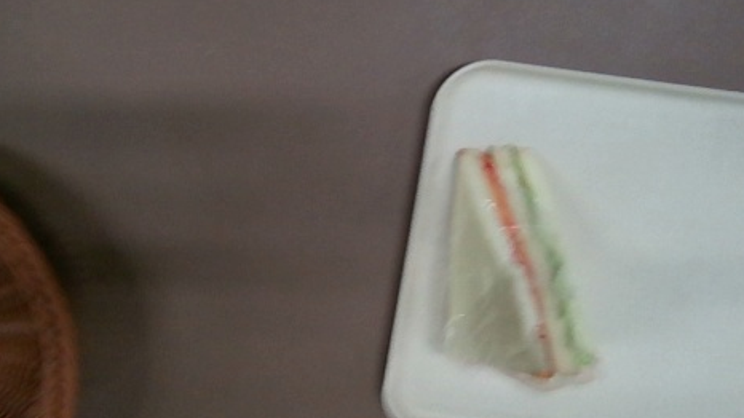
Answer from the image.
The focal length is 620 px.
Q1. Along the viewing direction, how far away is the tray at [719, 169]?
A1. Roughly 0.396 meters.

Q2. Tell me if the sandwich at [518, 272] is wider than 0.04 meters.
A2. Yep.

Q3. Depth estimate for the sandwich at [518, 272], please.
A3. Roughly 0.405 meters.

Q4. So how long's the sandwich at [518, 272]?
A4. Roughly 0.163 meters.

